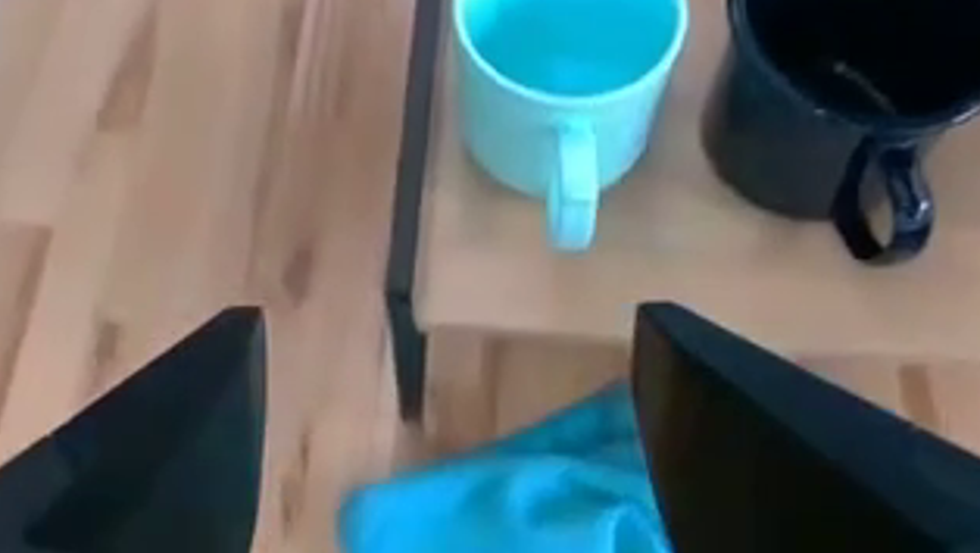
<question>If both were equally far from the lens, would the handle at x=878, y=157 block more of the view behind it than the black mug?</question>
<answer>no</answer>
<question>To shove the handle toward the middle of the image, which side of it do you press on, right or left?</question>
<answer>right</answer>
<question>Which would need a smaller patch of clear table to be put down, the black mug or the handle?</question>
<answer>the handle</answer>
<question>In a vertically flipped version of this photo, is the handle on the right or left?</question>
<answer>right</answer>
